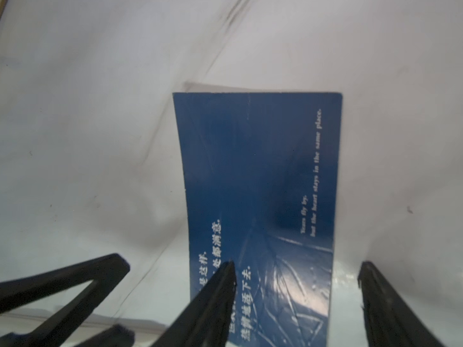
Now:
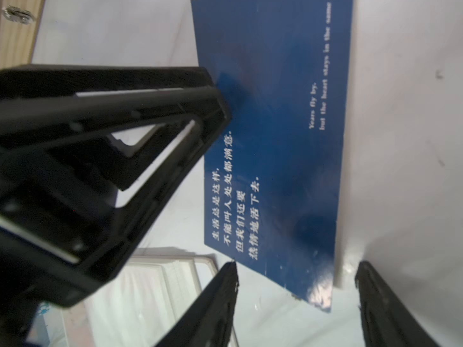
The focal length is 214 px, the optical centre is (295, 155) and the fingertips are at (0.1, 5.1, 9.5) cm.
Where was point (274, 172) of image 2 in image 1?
[266, 264]
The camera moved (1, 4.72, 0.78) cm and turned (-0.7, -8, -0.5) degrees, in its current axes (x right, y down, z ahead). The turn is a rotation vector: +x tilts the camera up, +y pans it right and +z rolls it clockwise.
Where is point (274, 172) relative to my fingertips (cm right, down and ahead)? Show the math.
In image 1: (266, 264)
Lens distortion: small
Without the rotation = (266, 264) rotated by (0.7, 8, 0.5) degrees = (295, 260)
Disparity in y = 260 - 172 = 88 px
Pixels from centre = 260 - 155 = 105 px
Depth = (focal length * move down - pixels from centre * move ahead) / disparity = (214 * 4.72 - 105 * 0.78) / 88 = (1010.08 - 81.9) / 88 = 928.18 / 88 = 10.5 cm
Right of the camera = (x - centre x) * depth / focal length = (274 - 295) * 10.5 / 214 = -1.0 cm
Down from the camera = (y - centre y) * depth / focal length = (172 - 155) * 10.5 / 214 = 0.8 cm
Offset = (right, down, depth) - fingertips = (-1.0, 0.8, 10.5) - (0.1, 5.1, 9.5) = (-1.1, -4.3, 1.0) cm
Between the fingers? no
